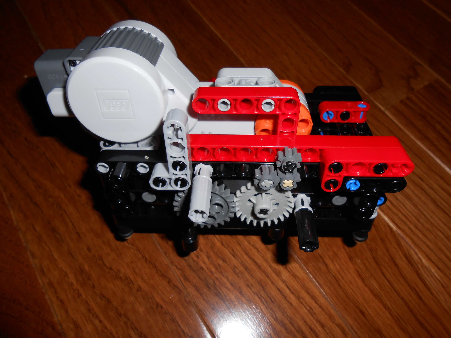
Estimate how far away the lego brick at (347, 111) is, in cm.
16.5
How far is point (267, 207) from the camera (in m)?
0.14
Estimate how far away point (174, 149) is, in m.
0.12
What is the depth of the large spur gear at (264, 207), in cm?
14.0
